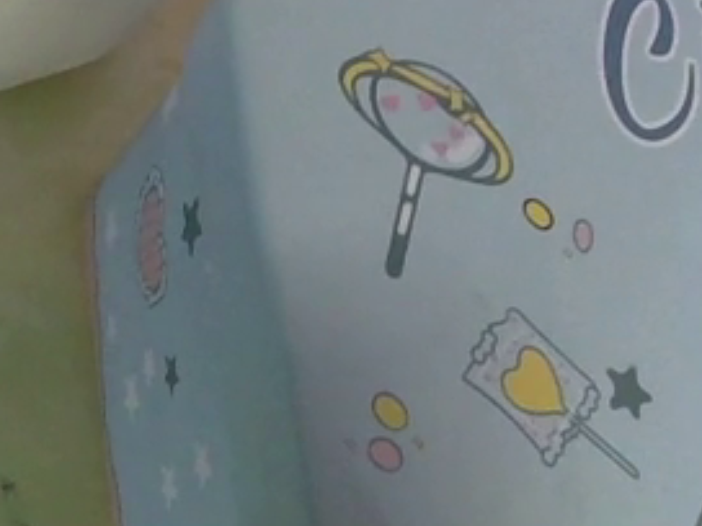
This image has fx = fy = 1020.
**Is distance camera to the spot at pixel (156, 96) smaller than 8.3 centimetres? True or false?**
false

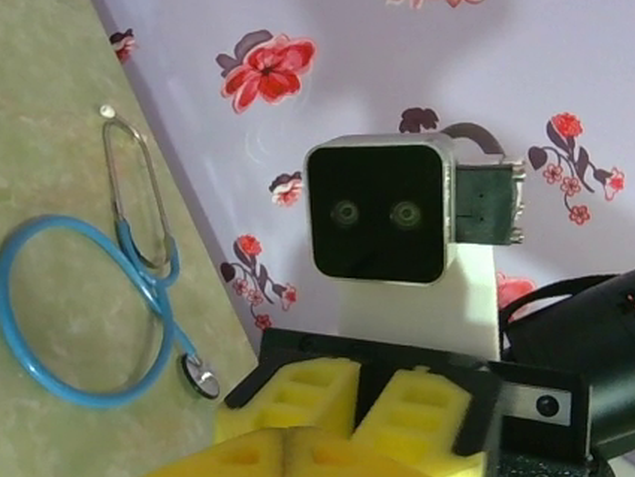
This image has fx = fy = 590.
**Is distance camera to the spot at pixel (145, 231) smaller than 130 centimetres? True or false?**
true

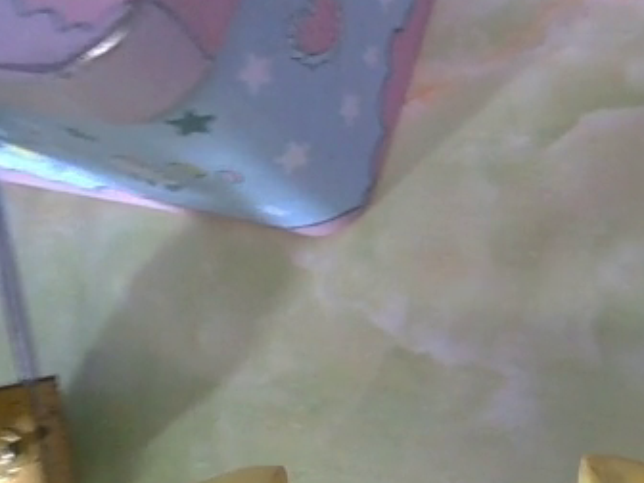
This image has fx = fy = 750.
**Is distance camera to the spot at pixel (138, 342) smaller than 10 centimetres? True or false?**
false

